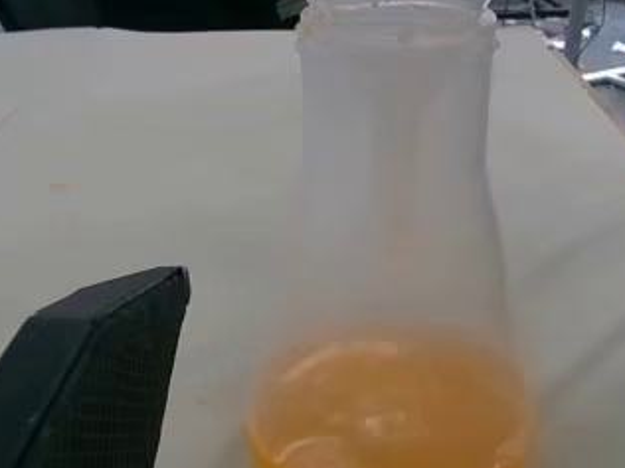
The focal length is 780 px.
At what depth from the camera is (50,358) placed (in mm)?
71

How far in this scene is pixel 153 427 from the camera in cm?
8.9

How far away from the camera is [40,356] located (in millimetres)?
72

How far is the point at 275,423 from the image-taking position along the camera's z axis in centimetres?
24.4

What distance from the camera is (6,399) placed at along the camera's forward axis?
67 mm

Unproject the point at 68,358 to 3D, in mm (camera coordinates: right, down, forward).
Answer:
(-21, 11, 71)

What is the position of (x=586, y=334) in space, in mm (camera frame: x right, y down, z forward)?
(105, 39, 288)

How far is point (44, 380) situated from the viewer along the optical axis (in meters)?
0.07

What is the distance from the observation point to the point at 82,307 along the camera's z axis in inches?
3.16

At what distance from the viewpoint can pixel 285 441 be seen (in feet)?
0.78

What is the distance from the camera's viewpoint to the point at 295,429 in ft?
0.79
